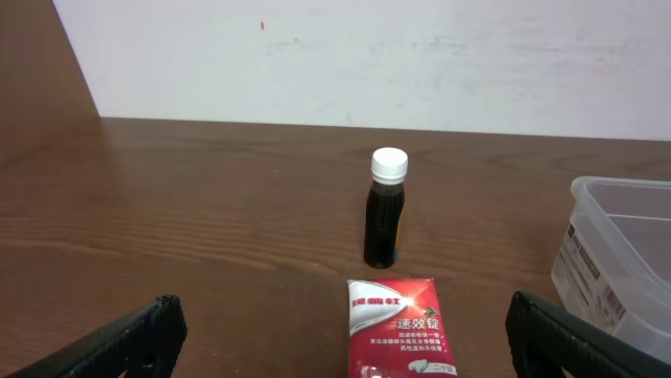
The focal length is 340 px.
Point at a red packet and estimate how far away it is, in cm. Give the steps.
Pixel: (399, 344)
Edges: (351, 328), (443, 327)
Apparent size = sqrt((443 - 351)^2 + (328 - 327)^2) = 92 px
True size ≈ 6.4 cm
Distance from the camera = focal length * true size / apparent size = 340 * 6.4 / 92 = 23.7 cm
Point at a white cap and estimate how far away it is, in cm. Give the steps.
Pixel: (390, 158)
Edges: (389, 147), (389, 184)
Apparent size = 184 - 147 = 37 px
True size ≈ 3.2 cm
Distance from the camera = focal length * true size / apparent size = 340 * 3.2 / 37 = 29.4 cm
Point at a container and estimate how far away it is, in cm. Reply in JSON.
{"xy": [611, 269], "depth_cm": 22.9}
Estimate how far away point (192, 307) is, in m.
0.296
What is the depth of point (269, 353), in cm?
25.9
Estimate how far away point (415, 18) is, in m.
0.502
